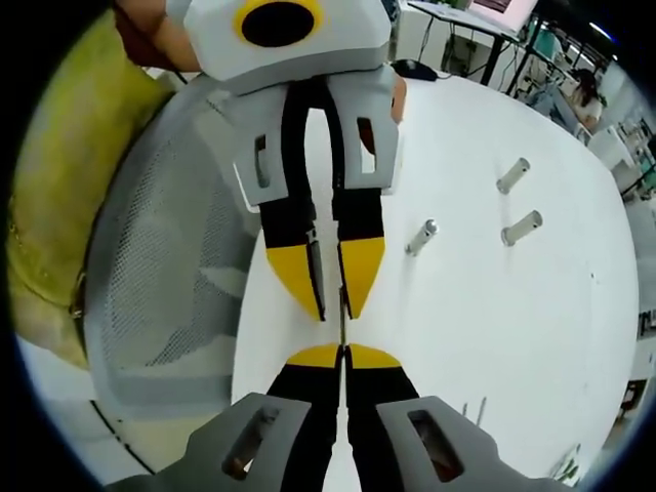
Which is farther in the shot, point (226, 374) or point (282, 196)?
point (226, 374)

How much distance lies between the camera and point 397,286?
0.707 feet

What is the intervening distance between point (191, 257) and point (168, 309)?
0.061 metres

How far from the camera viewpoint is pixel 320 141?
283 mm

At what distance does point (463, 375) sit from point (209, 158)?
1.265 feet

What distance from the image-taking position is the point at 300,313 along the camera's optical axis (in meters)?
0.213

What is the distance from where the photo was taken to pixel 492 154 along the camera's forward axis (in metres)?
0.265

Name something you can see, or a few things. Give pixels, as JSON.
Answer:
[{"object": "thin cotter pin", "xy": [342, 305]}, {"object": "grey mesh chair", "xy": [174, 257]}]

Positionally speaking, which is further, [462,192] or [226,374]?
[462,192]

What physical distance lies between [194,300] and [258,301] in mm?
74

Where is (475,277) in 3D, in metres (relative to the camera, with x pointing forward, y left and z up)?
(0.211, -0.157, -0.030)

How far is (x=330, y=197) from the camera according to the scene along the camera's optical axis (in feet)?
0.826

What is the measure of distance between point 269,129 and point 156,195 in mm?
156

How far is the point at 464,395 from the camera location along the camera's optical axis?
17.0cm

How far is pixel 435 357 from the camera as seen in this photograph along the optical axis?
7.45 inches

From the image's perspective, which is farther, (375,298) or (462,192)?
(462,192)

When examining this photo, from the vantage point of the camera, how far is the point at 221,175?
0.238 m

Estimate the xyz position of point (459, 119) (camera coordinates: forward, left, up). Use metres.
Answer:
(0.292, -0.220, 0.236)
